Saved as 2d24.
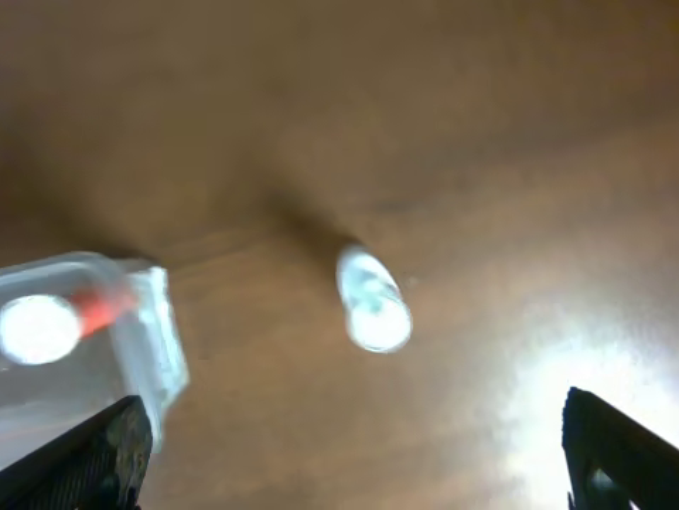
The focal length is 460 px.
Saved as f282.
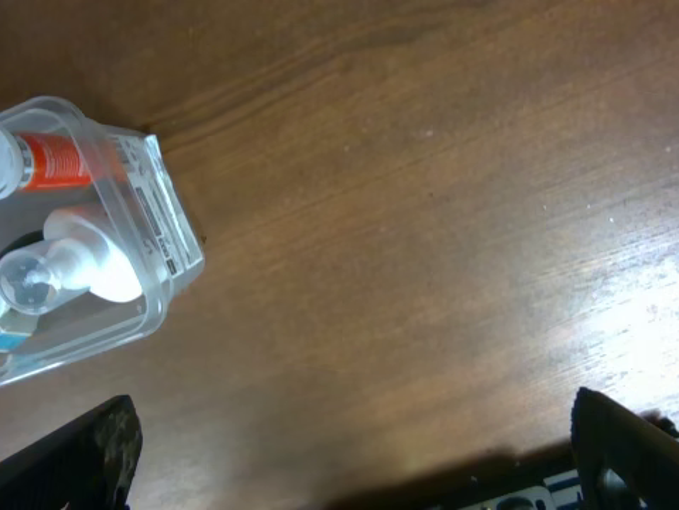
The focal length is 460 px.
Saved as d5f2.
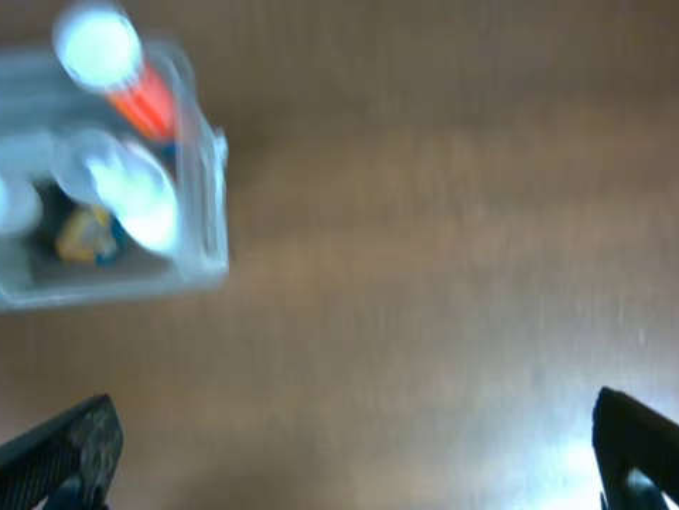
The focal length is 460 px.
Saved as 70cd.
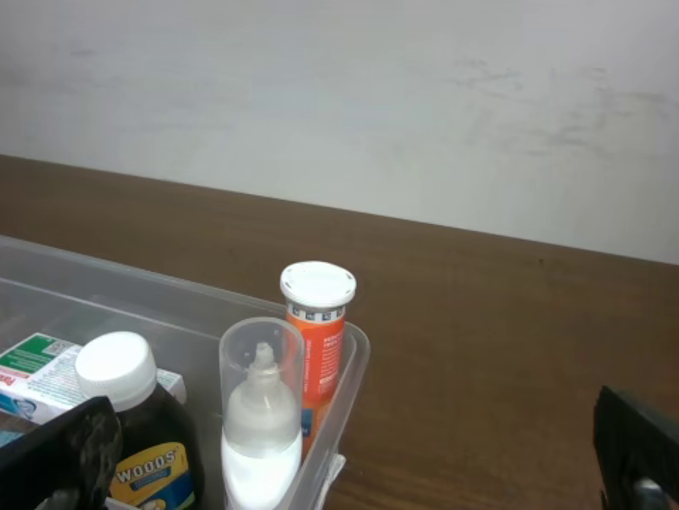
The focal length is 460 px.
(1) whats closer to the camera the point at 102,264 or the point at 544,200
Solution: The point at 102,264.
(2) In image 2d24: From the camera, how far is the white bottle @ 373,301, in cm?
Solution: Roughly 23 cm.
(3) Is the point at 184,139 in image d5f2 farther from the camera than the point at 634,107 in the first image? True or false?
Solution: False.
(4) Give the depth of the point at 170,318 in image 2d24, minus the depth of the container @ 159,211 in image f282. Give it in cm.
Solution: 8 cm.
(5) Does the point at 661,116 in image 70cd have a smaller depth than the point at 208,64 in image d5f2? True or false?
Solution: False.
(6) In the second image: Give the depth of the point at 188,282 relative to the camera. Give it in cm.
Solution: Roughly 33 cm.
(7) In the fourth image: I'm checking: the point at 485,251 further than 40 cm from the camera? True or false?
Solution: True.
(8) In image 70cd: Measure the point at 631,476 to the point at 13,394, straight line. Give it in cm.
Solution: Roughly 32 cm.
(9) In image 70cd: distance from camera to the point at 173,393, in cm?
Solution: Roughly 31 cm.
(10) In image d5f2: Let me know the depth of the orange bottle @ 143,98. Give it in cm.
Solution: Roughly 22 cm.
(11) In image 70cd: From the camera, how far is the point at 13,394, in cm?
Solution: Roughly 28 cm.
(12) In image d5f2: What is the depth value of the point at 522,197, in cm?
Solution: Roughly 32 cm.
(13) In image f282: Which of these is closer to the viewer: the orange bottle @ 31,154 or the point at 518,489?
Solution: The orange bottle @ 31,154.
